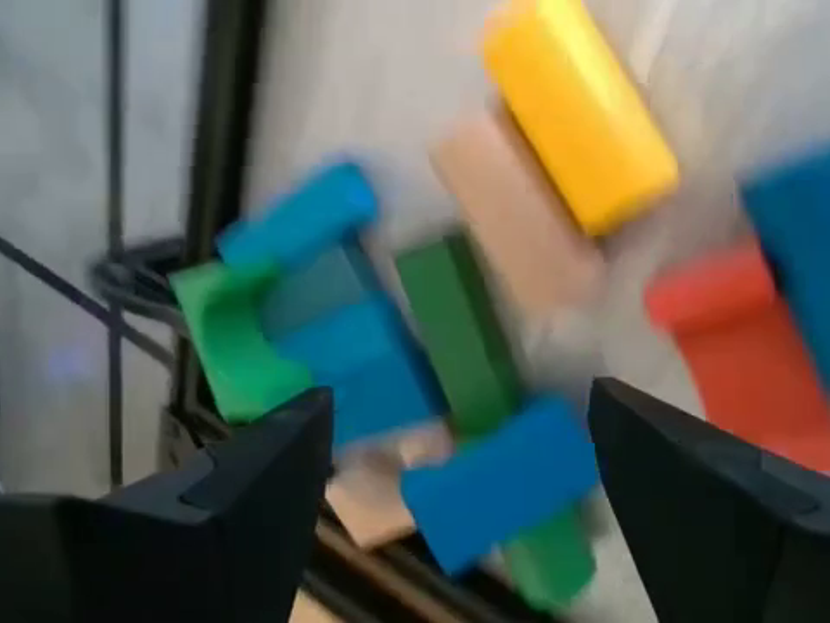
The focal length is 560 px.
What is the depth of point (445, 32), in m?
0.18
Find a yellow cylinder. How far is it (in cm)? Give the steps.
Pixel: (578, 113)
Edges: (523, 139), (629, 76)
Apparent size = √((629 − 523)² + (139 − 76)²) = 123 px
Actual size ≈ 3.2 cm
Distance = focal length × actual size ÷ apparent size = 560 × 3.2 ÷ 123 = 14.6 cm
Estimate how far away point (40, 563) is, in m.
0.04
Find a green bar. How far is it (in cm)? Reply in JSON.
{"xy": [457, 338], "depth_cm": 19.4}
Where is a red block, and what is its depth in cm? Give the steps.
Pixel: (747, 353)
Edges: (701, 396), (805, 349)
Apparent size = √((805 − 701)² + (396 − 349)²) = 114 px
Actual size ≈ 2.9 cm
Distance = focal length × actual size ÷ apparent size = 560 × 2.9 ÷ 114 = 14.2 cm
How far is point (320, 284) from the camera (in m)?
0.22
